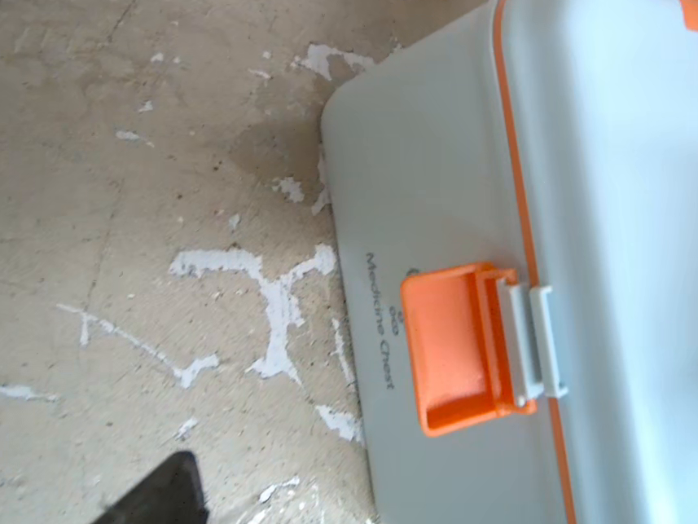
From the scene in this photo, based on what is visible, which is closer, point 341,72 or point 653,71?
point 653,71

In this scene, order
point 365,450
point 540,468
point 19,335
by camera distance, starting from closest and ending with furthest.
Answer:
point 540,468 < point 19,335 < point 365,450

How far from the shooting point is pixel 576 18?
0.138 m

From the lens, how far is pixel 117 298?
9.11 inches

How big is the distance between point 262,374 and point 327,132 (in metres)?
0.105

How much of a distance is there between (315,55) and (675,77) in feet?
0.562

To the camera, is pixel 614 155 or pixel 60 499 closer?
pixel 614 155

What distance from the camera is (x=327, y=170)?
272mm

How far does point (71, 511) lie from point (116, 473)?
15 millimetres

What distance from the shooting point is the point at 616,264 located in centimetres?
14.3

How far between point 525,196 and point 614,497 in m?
0.085

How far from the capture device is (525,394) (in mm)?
164

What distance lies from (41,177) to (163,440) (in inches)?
3.95

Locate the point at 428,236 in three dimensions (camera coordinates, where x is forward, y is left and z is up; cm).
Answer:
(20.6, -3.1, 0.9)

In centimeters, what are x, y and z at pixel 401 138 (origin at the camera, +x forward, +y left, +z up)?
(21.0, -2.1, 4.5)

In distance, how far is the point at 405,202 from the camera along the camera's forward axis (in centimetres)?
21.5

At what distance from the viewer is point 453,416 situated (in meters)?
0.176

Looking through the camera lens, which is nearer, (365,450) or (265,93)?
(265,93)

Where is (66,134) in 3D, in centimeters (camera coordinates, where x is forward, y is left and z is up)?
(22.3, 9.9, 4.5)

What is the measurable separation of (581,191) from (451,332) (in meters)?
0.060

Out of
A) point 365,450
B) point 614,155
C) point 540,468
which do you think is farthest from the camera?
point 365,450

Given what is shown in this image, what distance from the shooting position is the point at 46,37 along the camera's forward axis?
0.220m

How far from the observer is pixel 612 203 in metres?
0.141
